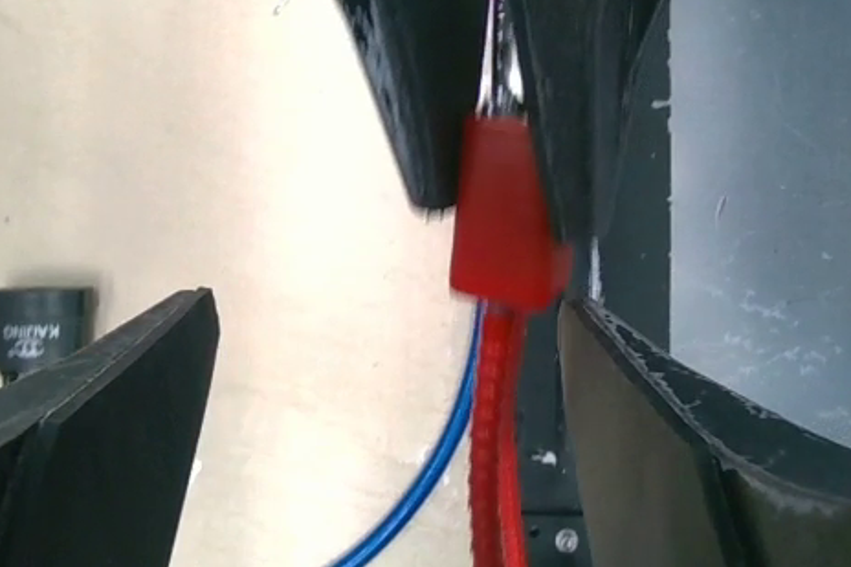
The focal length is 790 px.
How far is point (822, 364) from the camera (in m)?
0.49
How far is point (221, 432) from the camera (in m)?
0.48
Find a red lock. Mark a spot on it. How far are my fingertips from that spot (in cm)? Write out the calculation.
Where the fingertips would meet: pixel (384, 311), depth ≈ 14.8 cm
Red lock: pixel (503, 233), depth ≈ 12.3 cm
Ahead = object depth - fingertip depth = 12.3 - 14.8 = -2.5 cm
Right of the fingertips ≈ 2.0 cm
Down from the fingertips ≈ -1.6 cm
Straight-line distance = √(ahead² + right² + down²) = √((-2.5)² + 2.0² + (-1.6)²) = 3.6 cm
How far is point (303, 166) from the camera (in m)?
0.50
